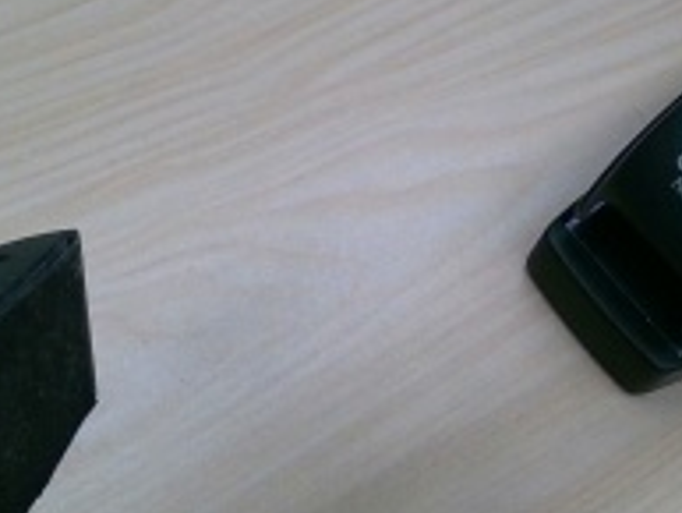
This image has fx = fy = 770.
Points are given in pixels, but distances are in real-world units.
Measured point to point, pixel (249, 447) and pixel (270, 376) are 1.7 cm apart.
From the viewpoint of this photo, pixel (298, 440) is 17.6 cm away.
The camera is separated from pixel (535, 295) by 19.5 cm.
